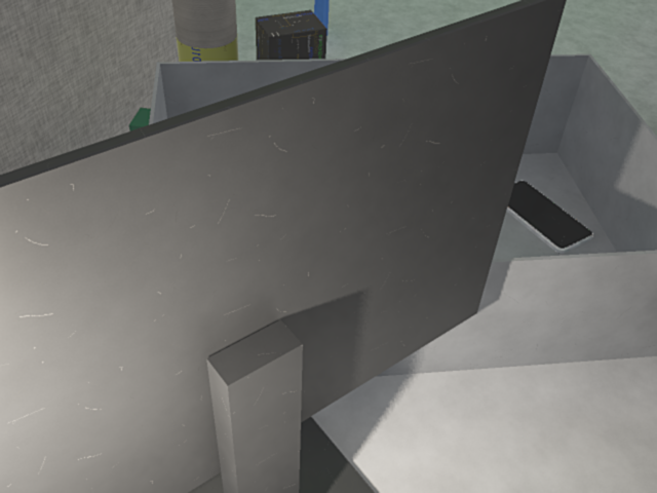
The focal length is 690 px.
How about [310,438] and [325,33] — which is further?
[325,33]

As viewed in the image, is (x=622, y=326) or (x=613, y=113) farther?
(x=613, y=113)

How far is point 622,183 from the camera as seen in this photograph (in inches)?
35.56

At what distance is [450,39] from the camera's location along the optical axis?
0.396 metres

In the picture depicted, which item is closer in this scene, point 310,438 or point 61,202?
point 61,202

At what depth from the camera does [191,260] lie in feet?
1.215

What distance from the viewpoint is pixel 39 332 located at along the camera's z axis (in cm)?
33.4

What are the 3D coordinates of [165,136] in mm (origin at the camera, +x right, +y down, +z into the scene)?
(-73, -50, 313)

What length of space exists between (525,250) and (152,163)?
69.5cm

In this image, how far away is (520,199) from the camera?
0.985 m

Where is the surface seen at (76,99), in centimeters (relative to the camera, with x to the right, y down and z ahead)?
(-40.1, -23.4, 110.1)

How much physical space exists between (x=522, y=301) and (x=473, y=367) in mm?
111

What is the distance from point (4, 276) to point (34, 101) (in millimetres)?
805

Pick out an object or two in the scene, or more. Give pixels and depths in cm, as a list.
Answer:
- phone (546,219): 95.6 cm

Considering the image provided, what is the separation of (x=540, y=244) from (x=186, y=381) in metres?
0.629

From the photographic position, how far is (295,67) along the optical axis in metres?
0.933

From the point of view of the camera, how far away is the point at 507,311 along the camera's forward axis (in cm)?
71.4

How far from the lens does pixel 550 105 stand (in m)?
1.024
